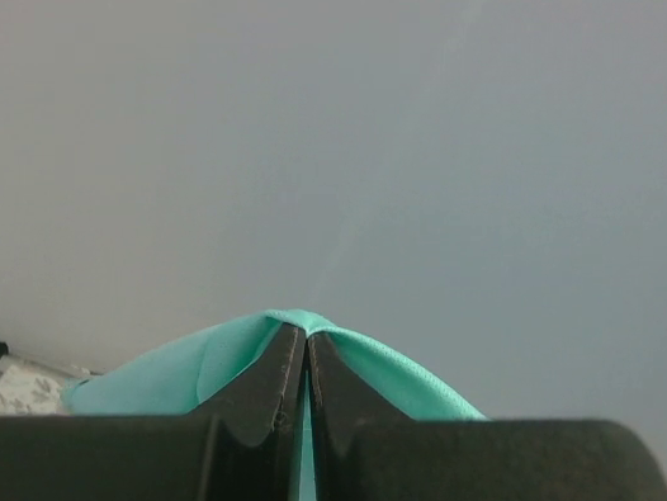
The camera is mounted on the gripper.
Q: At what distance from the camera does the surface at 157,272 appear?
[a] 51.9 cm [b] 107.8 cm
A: a
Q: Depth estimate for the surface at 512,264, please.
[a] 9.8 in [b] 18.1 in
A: b
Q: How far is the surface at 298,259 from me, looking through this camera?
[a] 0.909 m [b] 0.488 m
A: b
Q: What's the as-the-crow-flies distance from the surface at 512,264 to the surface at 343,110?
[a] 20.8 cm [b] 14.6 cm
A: a
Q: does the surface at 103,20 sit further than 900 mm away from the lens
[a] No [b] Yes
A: a
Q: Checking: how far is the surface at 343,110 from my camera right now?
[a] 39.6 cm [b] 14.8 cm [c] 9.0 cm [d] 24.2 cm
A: a
